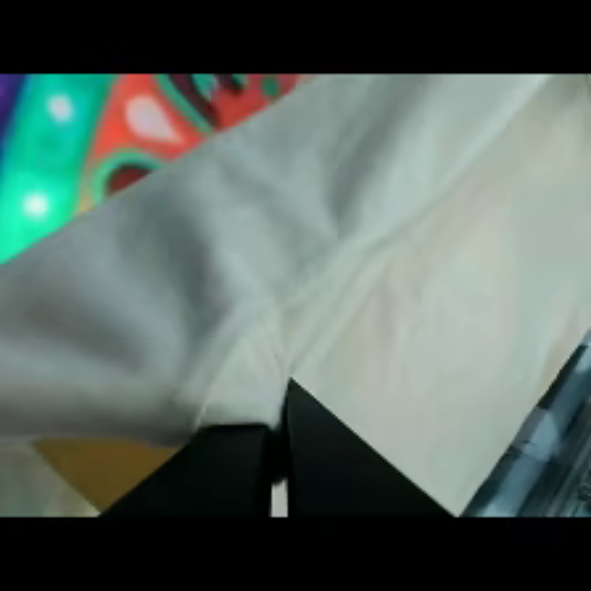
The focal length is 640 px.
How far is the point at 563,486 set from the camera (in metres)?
0.622

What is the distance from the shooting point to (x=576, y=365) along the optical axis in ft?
2.035

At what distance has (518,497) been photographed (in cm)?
56.4

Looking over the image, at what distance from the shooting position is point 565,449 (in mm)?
624

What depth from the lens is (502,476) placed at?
54.6 cm

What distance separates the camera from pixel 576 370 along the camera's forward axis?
622 mm

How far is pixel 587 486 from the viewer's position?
611 millimetres

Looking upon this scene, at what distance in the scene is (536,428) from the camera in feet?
1.890

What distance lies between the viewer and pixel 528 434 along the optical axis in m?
0.570
